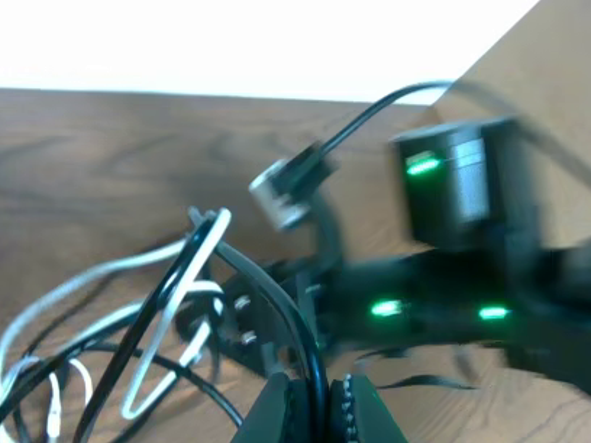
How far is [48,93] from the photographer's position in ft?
1.63

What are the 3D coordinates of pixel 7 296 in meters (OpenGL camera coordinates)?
(-0.226, -0.059, -0.380)

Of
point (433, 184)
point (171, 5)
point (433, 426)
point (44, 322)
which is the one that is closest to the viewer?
point (433, 184)

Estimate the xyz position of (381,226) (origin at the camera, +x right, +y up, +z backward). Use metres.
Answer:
(0.125, -0.008, -0.678)

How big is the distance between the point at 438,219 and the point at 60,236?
13.51 inches

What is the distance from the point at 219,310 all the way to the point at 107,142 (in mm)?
305

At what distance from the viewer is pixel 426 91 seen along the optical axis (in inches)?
36.44

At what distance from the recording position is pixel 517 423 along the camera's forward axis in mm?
614

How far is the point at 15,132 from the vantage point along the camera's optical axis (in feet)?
1.50

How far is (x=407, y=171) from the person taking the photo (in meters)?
0.23

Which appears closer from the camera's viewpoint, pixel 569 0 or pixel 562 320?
pixel 562 320

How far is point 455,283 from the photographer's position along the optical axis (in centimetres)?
23.9

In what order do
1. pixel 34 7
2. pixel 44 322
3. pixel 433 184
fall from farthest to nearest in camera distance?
pixel 34 7
pixel 44 322
pixel 433 184

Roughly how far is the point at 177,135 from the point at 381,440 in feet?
1.75

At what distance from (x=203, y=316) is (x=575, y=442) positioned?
658 mm

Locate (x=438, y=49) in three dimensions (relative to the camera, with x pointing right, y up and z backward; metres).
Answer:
(0.242, 0.290, -0.789)

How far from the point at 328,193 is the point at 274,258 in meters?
0.15

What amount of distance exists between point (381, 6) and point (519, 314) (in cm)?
53.0

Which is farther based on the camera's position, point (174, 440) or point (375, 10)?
point (375, 10)

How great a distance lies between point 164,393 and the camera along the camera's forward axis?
0.40 metres

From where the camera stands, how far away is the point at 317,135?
0.71m

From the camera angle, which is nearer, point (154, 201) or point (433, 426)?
point (154, 201)

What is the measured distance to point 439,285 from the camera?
0.798 ft
